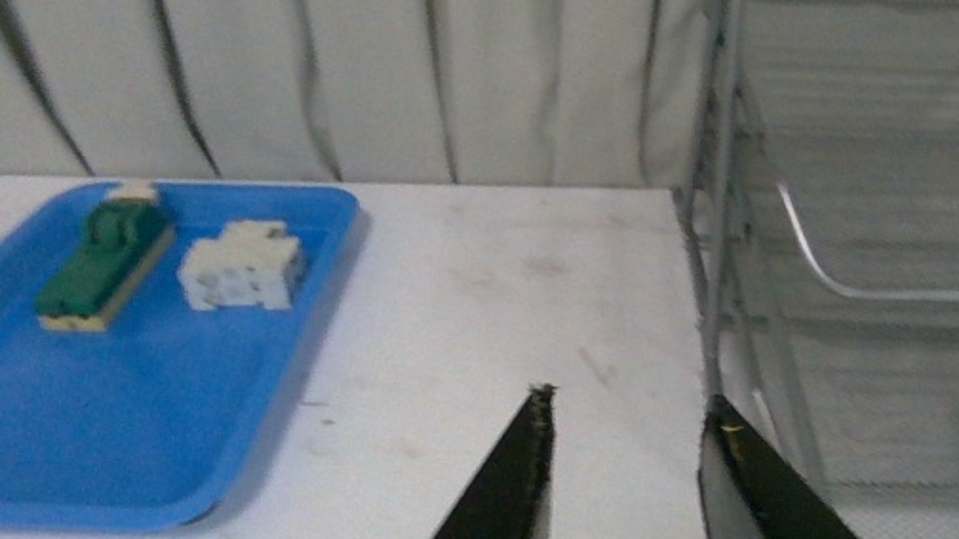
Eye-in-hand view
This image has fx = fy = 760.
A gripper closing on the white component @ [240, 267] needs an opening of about 9 centimeters.
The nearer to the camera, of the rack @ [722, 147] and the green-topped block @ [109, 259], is the rack.
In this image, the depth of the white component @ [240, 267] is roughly 55 centimeters.
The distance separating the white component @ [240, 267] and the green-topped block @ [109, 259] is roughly 11 centimeters.
